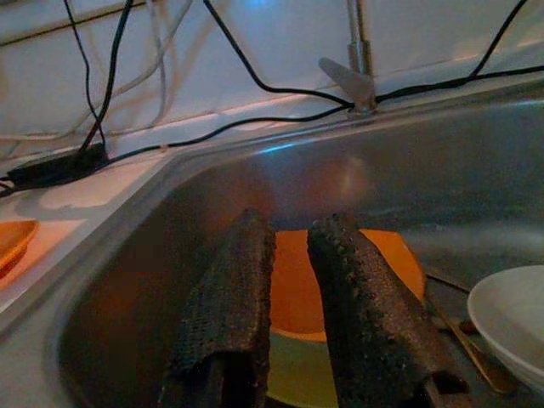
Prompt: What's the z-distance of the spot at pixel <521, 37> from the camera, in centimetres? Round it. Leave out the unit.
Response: 44

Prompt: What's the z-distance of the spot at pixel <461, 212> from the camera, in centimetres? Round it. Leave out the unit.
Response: 43

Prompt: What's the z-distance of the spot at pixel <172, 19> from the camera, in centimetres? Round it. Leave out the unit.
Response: 46

